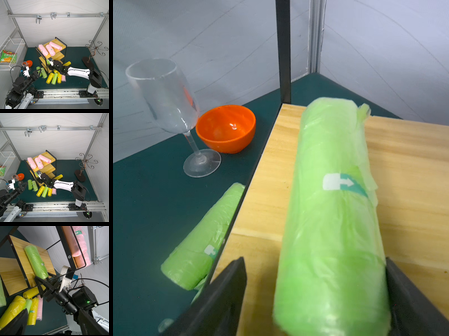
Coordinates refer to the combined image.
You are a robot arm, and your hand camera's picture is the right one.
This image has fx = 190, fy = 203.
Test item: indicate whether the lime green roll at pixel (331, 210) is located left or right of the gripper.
Right, no doubt.
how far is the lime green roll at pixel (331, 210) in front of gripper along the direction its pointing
5 millimeters from the fingertips.
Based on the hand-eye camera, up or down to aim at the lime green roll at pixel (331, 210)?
Nudge it up.
